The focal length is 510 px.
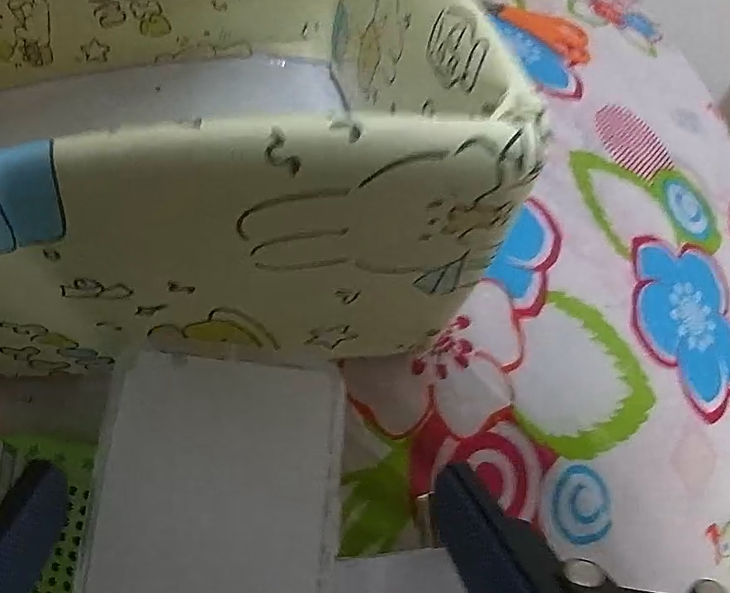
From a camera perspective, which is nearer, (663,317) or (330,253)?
(330,253)

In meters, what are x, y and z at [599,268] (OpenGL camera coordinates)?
(0.098, 0.012, -0.194)

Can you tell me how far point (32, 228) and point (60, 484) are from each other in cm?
6.1

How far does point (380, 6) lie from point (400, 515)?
0.15 meters

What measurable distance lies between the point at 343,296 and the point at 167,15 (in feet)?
0.49

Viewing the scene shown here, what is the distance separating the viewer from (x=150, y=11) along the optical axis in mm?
171

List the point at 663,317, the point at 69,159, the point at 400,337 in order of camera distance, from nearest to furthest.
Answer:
1. the point at 69,159
2. the point at 400,337
3. the point at 663,317

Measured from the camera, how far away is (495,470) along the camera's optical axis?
0.15 metres

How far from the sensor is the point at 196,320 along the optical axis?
11.2cm

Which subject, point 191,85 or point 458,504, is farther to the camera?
point 191,85

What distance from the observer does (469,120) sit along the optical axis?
3.09 inches

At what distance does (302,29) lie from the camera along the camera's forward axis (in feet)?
0.64

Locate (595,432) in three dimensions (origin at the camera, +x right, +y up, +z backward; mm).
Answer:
(83, -45, -161)

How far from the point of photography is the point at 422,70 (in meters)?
0.12

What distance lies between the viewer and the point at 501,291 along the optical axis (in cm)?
18.0

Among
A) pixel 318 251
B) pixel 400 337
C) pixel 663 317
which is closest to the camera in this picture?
pixel 318 251

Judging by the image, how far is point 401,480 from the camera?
0.475 feet

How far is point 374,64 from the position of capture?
149 millimetres

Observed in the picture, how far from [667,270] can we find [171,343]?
0.21 metres

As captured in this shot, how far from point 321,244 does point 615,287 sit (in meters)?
0.15

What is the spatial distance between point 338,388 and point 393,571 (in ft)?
0.15

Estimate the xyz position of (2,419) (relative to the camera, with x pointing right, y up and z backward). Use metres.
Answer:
(-0.115, -0.039, -0.129)

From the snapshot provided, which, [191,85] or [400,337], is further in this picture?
[191,85]
